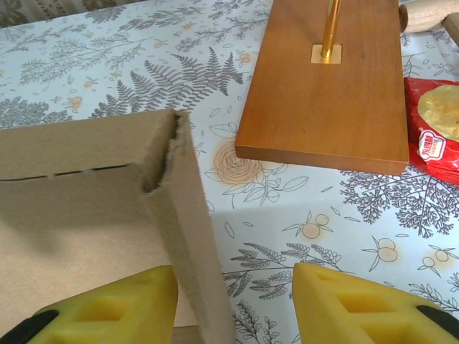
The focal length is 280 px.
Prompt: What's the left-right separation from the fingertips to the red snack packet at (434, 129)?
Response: It's 13.5 cm to the right.

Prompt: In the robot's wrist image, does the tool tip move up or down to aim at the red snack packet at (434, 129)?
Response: Direction: up.

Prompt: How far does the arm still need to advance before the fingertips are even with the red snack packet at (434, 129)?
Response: Looks like 10.8 cm.

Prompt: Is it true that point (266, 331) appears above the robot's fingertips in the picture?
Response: No.

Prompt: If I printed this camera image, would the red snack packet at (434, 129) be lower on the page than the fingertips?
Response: No.

